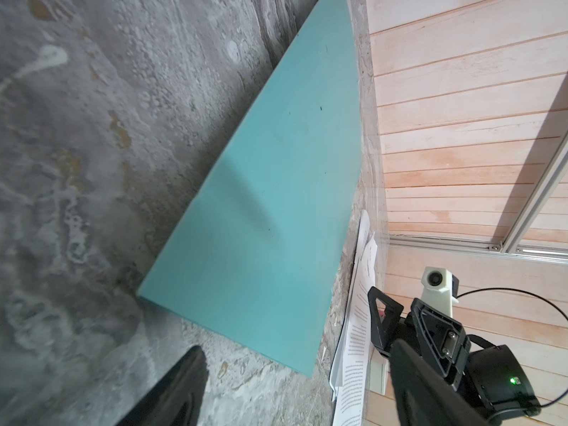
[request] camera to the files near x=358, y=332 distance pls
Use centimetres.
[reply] ~45.8 cm
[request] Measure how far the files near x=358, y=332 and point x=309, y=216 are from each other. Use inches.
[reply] ~13.6 in
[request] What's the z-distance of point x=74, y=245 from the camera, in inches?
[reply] ~3.2 in
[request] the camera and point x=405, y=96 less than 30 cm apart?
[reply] no
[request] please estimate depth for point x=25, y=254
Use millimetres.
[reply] ~72 mm
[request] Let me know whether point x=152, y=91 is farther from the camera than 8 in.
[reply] no
